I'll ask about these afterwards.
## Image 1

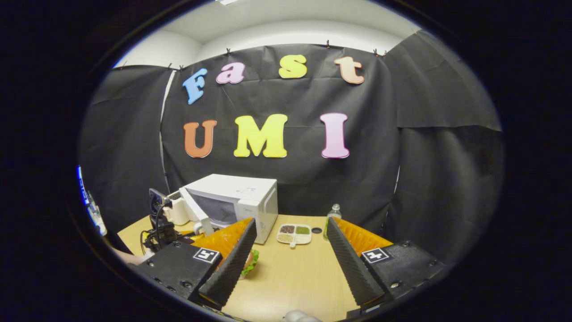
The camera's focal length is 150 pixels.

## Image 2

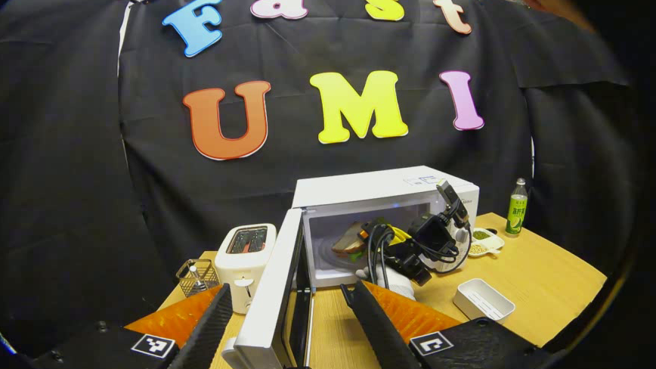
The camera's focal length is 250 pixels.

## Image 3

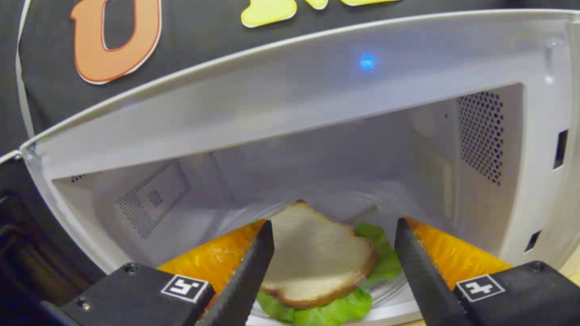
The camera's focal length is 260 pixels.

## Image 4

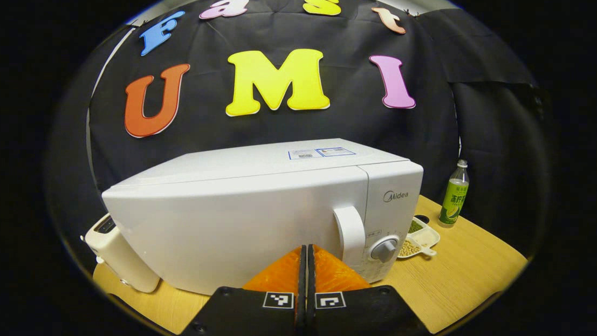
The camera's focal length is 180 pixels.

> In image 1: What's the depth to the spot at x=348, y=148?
Roughly 809 mm from the viewpoint.
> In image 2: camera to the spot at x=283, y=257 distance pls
The camera is 265 mm from the spot at x=283, y=257.
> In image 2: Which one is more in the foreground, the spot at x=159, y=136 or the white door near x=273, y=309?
That would be the white door near x=273, y=309.
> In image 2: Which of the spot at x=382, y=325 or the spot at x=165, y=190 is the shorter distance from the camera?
The spot at x=382, y=325, it seems.
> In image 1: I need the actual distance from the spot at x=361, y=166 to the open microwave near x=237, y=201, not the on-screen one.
Estimated: 740 mm.
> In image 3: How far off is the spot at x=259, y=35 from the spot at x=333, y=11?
roughly 161 mm
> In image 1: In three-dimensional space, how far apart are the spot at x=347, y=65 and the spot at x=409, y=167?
854 mm
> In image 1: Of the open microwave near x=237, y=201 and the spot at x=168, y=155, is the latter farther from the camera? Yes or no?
Yes.
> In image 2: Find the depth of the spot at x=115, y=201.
It's about 551 mm away.
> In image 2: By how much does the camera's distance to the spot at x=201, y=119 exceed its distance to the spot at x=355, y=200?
Just about 249 mm.
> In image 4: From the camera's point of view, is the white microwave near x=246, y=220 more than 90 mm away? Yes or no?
Yes.
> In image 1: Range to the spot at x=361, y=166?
Around 811 mm.
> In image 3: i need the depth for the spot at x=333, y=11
Close to 420 mm.
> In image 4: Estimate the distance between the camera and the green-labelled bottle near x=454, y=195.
Around 278 mm.
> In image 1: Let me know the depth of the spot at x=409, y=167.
Around 636 mm.
